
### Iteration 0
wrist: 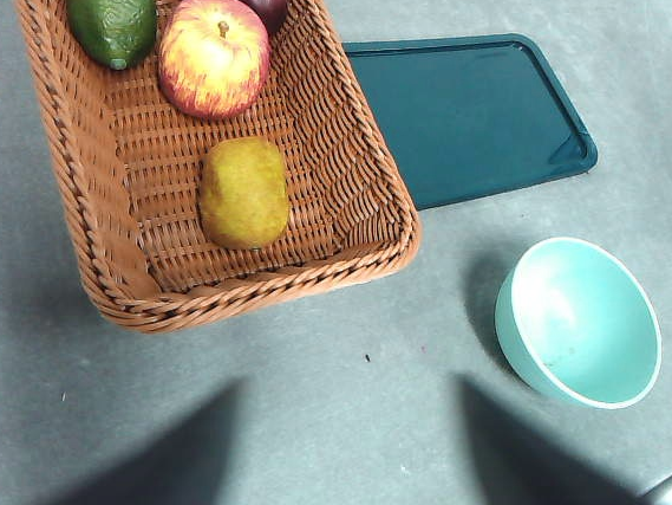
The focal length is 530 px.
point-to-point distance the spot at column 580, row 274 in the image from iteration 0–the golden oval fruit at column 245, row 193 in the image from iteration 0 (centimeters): 27.1
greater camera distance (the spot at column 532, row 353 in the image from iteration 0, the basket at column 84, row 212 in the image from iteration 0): spot at column 532, row 353 in the image from iteration 0

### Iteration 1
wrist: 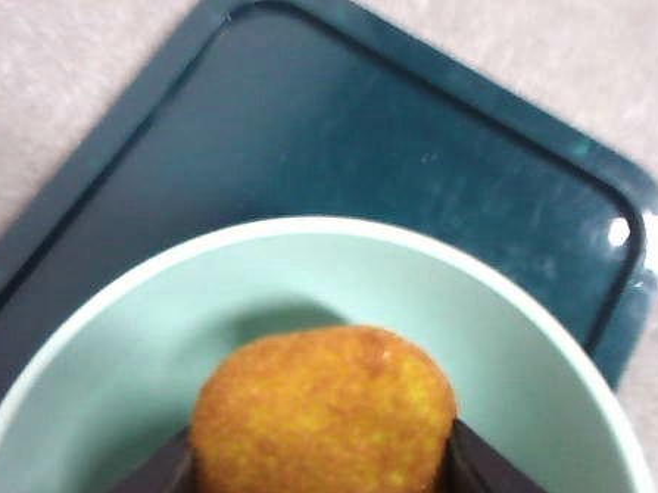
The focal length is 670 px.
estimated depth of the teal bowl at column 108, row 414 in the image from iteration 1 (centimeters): 14.2

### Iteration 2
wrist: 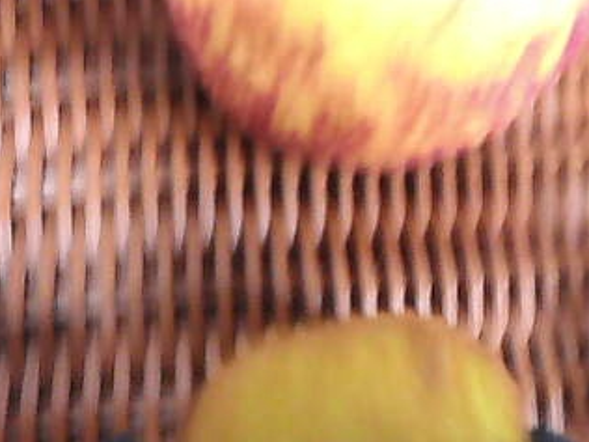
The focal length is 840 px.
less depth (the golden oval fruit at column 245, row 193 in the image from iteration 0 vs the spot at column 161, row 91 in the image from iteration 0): golden oval fruit at column 245, row 193 in the image from iteration 0
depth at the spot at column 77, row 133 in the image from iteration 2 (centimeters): 16.3
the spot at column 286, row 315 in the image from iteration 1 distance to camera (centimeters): 15.7
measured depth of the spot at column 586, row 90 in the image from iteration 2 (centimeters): 17.6
